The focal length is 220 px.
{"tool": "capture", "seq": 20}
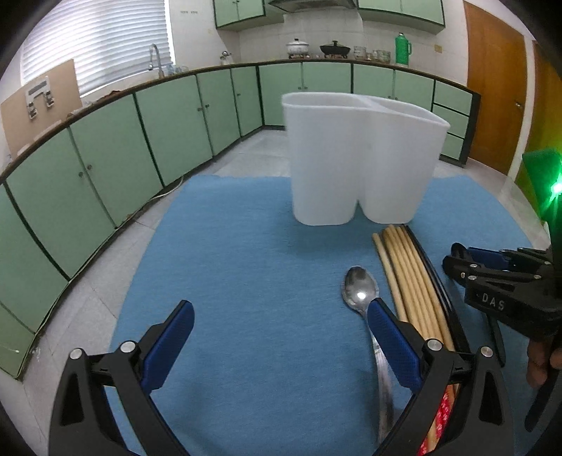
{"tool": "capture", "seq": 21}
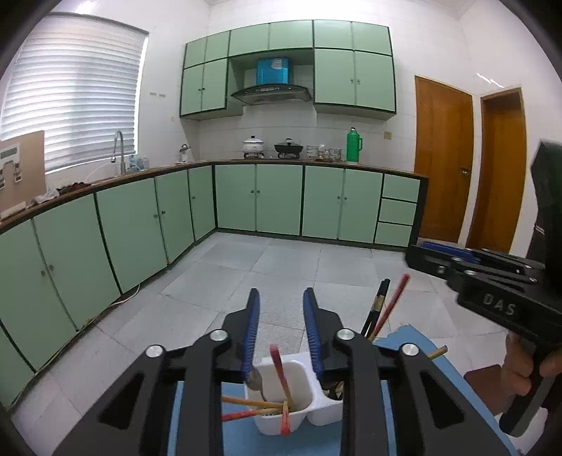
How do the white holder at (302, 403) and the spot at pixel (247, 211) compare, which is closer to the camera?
the white holder at (302, 403)
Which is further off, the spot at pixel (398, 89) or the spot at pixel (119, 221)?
the spot at pixel (398, 89)
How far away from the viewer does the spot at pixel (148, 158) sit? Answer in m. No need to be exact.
1.74 m
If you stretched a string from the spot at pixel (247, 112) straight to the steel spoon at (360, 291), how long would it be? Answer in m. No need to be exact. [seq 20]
2.08 m
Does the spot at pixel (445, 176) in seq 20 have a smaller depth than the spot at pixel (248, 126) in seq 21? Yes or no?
yes
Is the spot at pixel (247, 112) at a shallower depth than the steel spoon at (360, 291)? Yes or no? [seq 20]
no
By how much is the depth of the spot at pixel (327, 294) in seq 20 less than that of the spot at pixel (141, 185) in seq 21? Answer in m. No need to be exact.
1.01 m
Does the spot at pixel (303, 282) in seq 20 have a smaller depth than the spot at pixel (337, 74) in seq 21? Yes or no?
yes
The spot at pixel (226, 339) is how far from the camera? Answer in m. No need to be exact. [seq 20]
0.14 m
